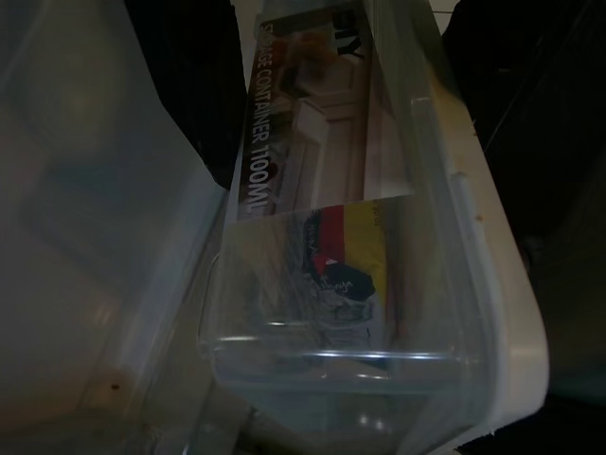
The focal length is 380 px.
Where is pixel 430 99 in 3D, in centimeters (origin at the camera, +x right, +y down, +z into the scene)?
(2.2, -2.1, 6.5)

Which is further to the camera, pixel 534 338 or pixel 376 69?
pixel 376 69

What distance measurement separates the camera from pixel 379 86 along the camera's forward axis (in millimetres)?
81

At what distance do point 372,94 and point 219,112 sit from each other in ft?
0.11

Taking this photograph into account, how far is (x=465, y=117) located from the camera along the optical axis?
0.06 meters

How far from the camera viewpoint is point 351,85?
85 mm

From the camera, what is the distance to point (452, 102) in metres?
0.06

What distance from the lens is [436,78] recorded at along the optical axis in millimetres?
66

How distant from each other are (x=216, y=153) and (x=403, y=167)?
41mm

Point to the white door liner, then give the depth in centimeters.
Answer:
(525, 353), 6.0 centimeters

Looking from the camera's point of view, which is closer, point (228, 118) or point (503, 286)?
point (503, 286)

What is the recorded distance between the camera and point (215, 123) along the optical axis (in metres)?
0.08

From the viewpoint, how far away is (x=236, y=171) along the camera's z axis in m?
0.08

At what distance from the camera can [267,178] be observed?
0.08m

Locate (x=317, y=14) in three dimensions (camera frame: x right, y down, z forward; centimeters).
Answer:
(0.4, -5.3, 9.7)

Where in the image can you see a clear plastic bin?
(322, 352)

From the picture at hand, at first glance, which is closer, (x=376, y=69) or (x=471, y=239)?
(x=471, y=239)

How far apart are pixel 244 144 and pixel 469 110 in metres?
0.04
